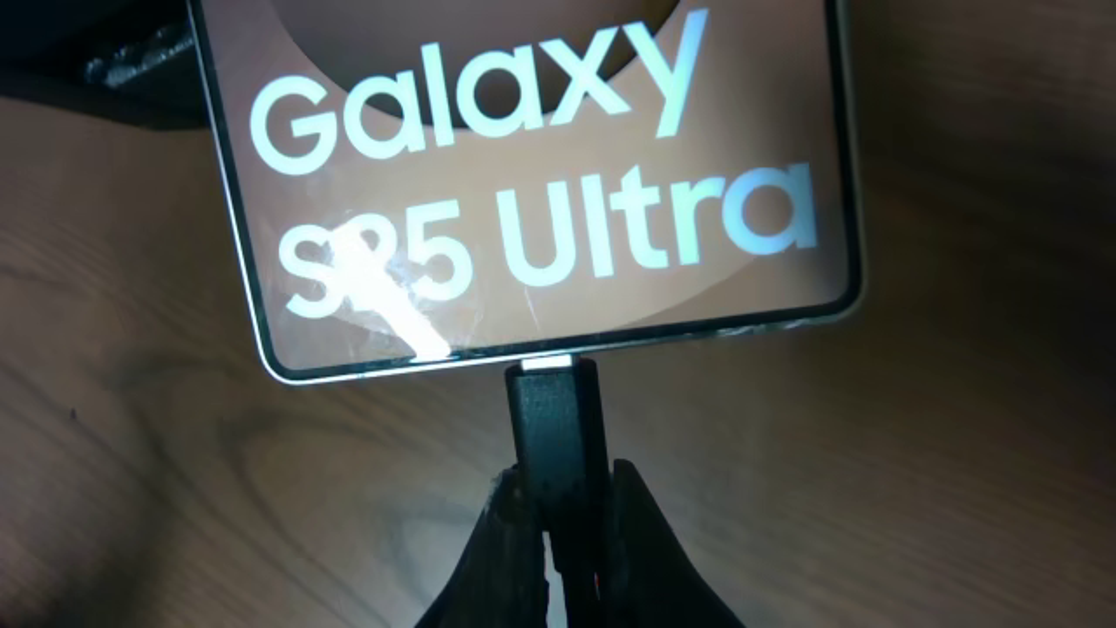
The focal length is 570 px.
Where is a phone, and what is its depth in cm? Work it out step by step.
Position in the image: (541, 180)
Opposite edges: (226, 193), (853, 154)
Apparent size = sqrt((853 - 226)^2 + (193 - 154)^2) = 628 px
Real size: about 8.4 cm
Depth = focal length * real size / apparent size = 570 * 8.4 / 628 = 7.6 cm
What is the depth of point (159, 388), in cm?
33.8
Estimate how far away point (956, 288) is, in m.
0.247
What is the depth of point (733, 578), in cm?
24.3
